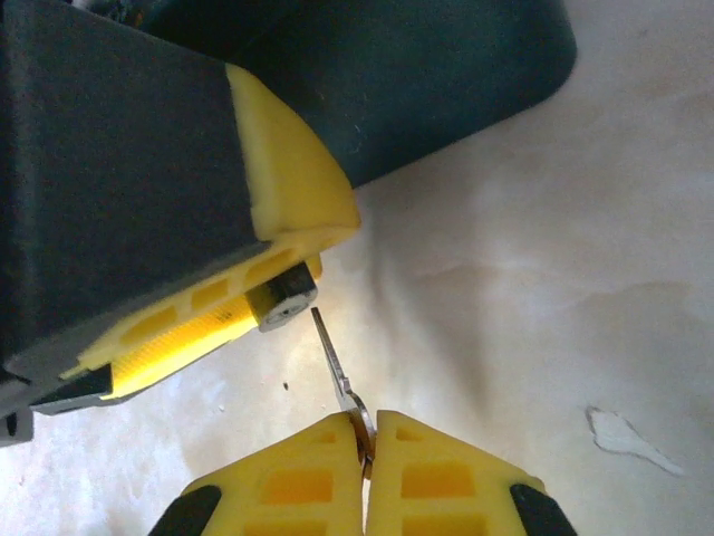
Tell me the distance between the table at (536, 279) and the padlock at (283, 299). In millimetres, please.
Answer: Close to 57 millimetres.
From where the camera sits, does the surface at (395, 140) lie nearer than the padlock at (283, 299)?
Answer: No.
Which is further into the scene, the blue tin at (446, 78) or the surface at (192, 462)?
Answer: The surface at (192, 462) is more distant.
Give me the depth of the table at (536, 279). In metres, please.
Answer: Somewhere near 0.099 metres.
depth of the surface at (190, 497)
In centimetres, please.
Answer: The camera is 6.1 centimetres from the surface at (190, 497).
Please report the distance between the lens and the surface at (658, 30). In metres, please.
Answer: I'd estimate 0.096 metres.
